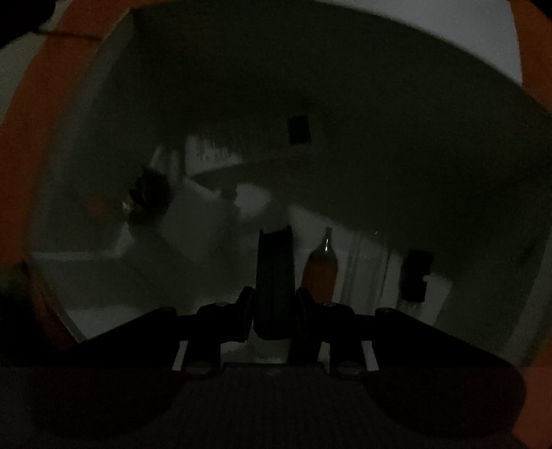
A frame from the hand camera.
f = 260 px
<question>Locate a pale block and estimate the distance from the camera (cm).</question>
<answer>200,214, 24.5cm</answer>
